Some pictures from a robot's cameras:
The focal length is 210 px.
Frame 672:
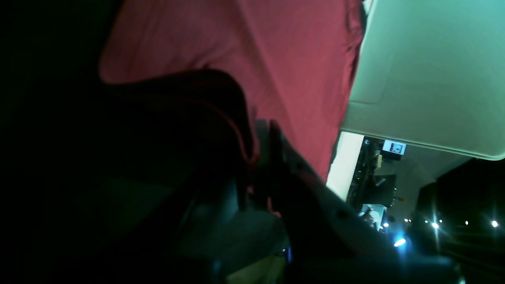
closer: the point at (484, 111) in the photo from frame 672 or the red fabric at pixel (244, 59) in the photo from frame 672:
red fabric at pixel (244, 59) in the photo from frame 672
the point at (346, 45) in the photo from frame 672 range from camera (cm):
52.1
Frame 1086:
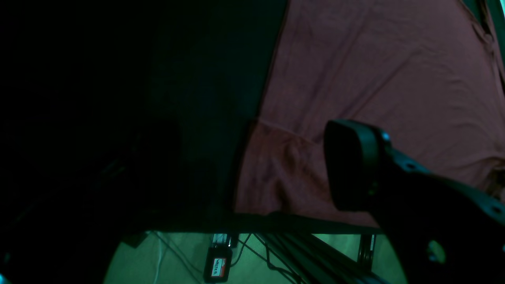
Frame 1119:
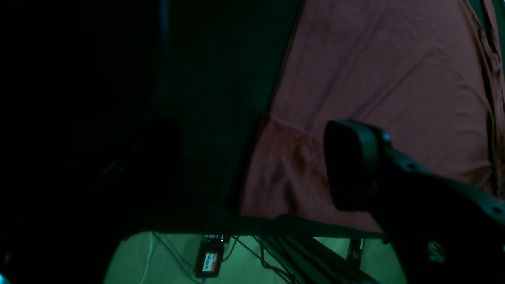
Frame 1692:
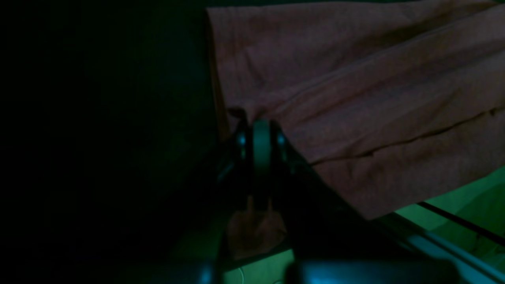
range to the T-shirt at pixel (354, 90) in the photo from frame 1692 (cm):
19.4
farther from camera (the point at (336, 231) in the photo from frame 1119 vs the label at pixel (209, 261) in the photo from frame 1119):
label at pixel (209, 261) in the photo from frame 1119
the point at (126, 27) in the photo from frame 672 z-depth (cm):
12.3
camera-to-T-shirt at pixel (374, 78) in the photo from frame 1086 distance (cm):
27.8
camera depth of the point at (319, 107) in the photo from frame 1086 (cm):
23.5
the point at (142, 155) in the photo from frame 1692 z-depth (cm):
16.3
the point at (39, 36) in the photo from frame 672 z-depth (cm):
9.3
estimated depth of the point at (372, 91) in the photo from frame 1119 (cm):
25.5
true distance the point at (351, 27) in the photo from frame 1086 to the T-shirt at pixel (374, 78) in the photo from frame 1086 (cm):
7.2
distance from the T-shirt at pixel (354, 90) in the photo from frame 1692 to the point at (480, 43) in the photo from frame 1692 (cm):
16.4
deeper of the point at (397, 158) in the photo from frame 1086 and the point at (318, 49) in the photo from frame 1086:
point at (318, 49) in the photo from frame 1086
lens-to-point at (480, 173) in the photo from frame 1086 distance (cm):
40.8
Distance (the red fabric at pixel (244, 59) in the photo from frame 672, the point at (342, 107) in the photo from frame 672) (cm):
51.4
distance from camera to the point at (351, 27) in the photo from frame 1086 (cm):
25.5
